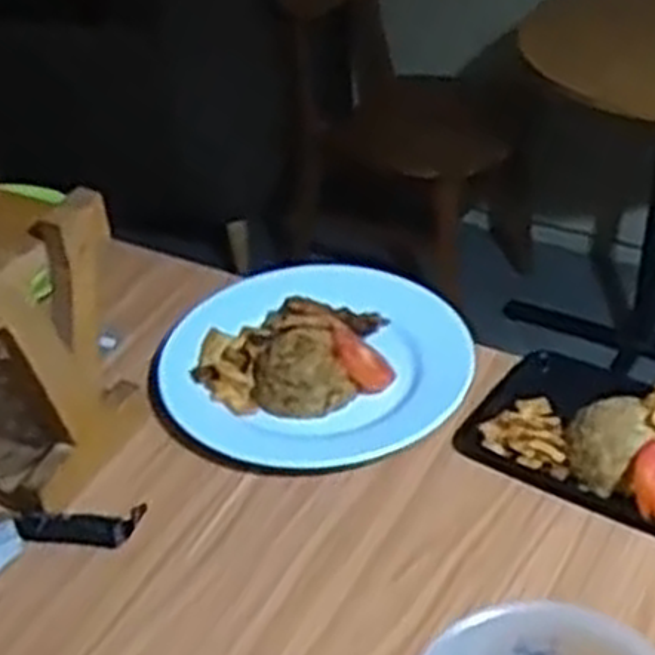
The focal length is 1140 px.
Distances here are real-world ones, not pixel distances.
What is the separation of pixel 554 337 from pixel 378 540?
81.93 inches

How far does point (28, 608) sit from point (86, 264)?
0.24 m

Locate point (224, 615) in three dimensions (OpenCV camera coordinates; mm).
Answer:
(-70, 195, 761)

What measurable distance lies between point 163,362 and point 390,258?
1.79 metres

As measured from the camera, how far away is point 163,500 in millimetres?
852

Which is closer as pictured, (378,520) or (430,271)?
(378,520)

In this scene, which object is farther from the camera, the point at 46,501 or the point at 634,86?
the point at 634,86

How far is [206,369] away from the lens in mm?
940

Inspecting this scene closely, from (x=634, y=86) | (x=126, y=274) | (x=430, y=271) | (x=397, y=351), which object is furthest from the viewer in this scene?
(x=430, y=271)

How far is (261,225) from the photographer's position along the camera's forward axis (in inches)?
114.66

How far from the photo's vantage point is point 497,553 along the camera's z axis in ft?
2.61

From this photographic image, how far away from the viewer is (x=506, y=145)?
2.49 metres

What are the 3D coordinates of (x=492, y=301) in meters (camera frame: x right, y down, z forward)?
(0.407, -0.063, 2.827)

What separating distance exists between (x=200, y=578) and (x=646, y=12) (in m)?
1.67

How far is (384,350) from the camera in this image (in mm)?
969

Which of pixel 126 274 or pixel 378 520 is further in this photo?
pixel 126 274

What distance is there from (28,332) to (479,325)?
7.005ft

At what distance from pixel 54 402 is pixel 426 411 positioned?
0.29m

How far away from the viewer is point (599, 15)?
2.15 metres

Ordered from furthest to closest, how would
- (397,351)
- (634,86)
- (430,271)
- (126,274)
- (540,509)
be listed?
(430,271) > (634,86) > (126,274) > (397,351) > (540,509)

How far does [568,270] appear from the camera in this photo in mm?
2825

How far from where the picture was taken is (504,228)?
2779mm

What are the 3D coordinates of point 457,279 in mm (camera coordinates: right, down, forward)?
(298, -110, 2642)
